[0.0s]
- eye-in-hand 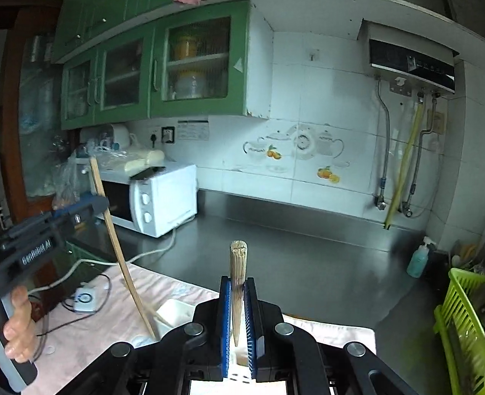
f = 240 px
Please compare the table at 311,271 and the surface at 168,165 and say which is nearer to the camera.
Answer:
The table at 311,271
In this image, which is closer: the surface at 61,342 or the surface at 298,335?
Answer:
The surface at 298,335
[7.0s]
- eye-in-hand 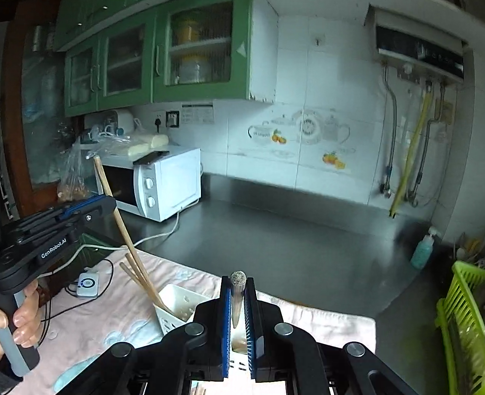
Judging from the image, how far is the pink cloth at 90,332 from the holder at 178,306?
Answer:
Approximately 25 centimetres
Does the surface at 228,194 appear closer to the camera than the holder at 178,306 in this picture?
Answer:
Nope
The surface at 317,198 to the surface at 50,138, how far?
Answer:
Approximately 154 centimetres
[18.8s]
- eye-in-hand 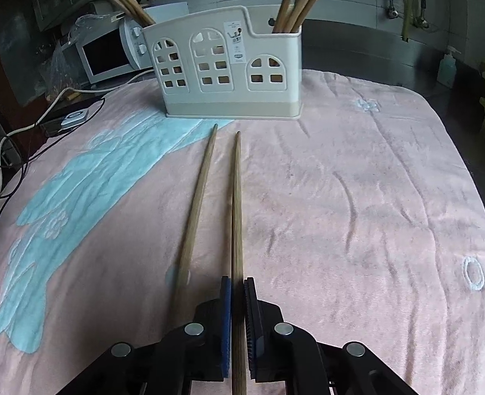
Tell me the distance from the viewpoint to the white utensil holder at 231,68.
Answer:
Approximately 24 centimetres
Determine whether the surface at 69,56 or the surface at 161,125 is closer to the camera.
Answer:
The surface at 161,125
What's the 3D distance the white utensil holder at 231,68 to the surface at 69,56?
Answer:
Approximately 120 centimetres
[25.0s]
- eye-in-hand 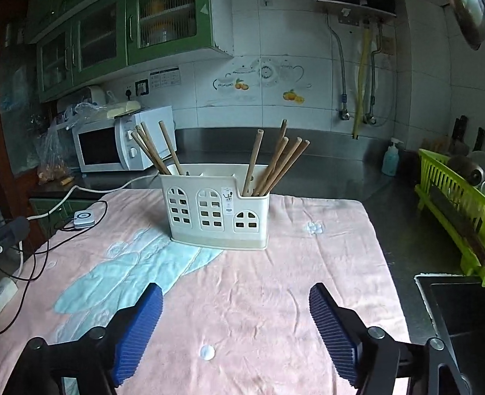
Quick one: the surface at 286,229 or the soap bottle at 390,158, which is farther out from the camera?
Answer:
The soap bottle at 390,158
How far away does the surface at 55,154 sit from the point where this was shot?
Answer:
Approximately 99 centimetres
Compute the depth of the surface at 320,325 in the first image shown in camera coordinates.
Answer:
Approximately 49 centimetres
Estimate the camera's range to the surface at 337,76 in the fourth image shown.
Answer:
Approximately 93 centimetres
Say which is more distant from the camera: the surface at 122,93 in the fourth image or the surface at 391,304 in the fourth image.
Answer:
The surface at 122,93 in the fourth image
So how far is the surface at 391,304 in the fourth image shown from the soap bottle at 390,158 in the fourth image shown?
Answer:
Approximately 77 centimetres
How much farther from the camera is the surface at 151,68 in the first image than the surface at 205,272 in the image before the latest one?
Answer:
58 centimetres
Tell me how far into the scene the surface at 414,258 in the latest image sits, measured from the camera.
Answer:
Approximately 40 centimetres
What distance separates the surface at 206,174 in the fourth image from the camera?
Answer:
Approximately 44 centimetres
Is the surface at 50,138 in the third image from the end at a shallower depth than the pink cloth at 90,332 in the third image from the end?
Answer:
Nope
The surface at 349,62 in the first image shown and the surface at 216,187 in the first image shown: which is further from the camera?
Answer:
The surface at 216,187 in the first image shown
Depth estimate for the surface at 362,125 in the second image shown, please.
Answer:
Approximately 82 centimetres
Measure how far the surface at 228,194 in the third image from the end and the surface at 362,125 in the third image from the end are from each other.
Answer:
Approximately 70 centimetres
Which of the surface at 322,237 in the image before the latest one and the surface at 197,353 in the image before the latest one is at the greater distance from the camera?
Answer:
The surface at 322,237 in the image before the latest one
